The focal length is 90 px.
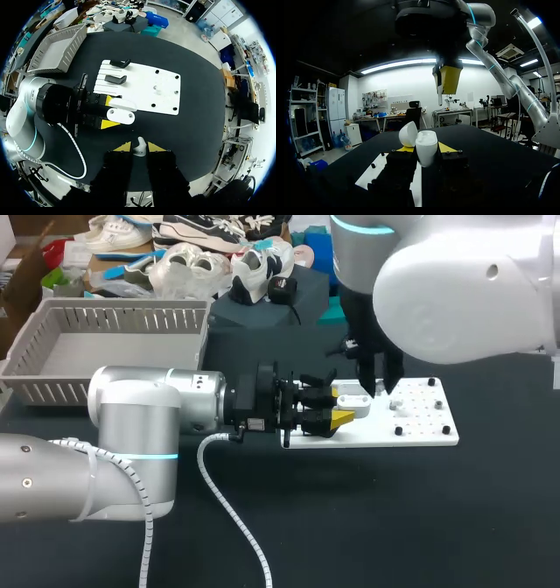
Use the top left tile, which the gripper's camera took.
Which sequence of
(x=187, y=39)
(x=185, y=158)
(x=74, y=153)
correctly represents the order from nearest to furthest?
(x=74, y=153), (x=185, y=158), (x=187, y=39)

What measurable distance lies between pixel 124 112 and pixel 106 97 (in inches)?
1.68

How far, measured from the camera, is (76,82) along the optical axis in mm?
267

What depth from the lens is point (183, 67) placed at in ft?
1.08

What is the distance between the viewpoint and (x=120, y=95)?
0.24 metres

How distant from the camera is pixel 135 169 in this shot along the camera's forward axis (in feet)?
0.92

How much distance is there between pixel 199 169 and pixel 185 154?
0.19 meters

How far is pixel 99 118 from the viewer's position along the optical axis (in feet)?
0.51

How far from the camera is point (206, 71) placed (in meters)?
0.35

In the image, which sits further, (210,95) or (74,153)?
(210,95)

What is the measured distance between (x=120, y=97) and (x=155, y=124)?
0.476 feet

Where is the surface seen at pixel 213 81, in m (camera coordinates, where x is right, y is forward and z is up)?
(0.403, 0.360, 0.145)

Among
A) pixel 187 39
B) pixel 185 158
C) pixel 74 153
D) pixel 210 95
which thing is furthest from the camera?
pixel 187 39

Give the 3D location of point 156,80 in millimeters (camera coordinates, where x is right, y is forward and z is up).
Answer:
(56, 299, 96)

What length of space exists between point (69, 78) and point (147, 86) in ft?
1.00

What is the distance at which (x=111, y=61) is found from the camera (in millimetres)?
255

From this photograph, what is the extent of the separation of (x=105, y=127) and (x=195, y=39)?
242.2cm

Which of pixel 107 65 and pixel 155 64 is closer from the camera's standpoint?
pixel 107 65

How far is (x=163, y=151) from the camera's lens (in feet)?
0.27

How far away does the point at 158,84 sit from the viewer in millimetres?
299

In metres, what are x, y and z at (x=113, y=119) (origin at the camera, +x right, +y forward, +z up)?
(-0.046, 0.153, -0.020)

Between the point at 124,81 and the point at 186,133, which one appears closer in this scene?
the point at 124,81

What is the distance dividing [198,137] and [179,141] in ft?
0.36
